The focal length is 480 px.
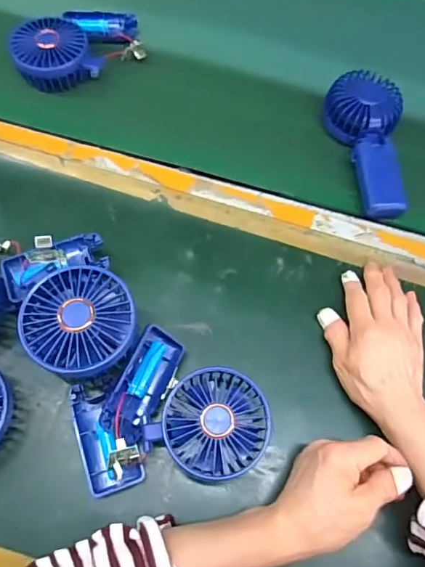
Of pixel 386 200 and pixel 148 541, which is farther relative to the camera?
pixel 386 200

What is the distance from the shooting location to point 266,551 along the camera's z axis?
0.33 m

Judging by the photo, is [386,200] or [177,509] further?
[386,200]

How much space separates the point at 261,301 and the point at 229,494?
17.7 centimetres

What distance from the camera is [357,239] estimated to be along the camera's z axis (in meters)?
0.50

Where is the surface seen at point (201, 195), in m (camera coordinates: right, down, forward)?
(-0.012, -0.094, 0.507)

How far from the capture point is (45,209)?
497 millimetres

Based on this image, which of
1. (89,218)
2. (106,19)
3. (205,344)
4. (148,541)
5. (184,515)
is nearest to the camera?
(148,541)

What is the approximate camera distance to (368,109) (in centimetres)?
52.9

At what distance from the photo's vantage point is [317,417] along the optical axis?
0.42 metres

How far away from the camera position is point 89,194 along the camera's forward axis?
0.51 m

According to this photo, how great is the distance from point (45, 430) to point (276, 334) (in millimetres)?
224

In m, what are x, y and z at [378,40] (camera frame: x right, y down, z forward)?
(0.280, -0.409, 0.801)

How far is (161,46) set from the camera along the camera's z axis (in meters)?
0.94

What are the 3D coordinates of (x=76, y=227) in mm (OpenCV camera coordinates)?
(-139, -57, 489)

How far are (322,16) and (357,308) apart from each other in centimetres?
60.1

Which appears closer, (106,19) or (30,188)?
(30,188)

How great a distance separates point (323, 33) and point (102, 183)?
54.5 cm

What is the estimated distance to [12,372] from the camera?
432mm

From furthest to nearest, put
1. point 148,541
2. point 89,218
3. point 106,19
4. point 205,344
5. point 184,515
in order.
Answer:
point 106,19, point 89,218, point 205,344, point 184,515, point 148,541

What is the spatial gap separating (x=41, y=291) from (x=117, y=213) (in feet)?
0.51

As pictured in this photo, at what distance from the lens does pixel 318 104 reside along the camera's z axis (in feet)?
1.93

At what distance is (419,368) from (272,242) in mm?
185
